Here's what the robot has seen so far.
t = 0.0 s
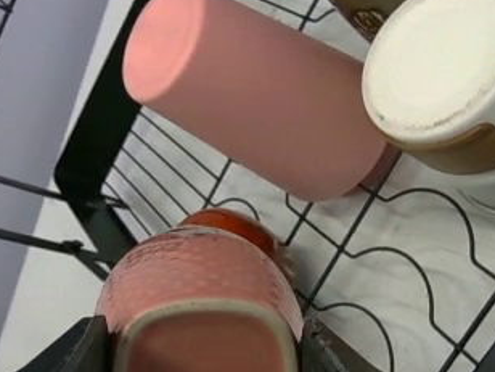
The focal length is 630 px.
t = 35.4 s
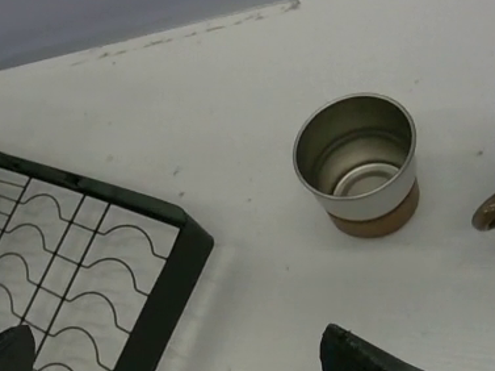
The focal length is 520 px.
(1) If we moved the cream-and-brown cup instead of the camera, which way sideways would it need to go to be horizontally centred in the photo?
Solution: left
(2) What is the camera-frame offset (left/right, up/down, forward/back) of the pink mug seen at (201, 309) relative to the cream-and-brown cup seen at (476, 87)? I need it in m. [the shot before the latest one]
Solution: left: 0.092 / down: 0.067 / back: 0.073
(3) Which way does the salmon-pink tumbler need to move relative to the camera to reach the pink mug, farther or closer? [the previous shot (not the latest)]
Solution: closer
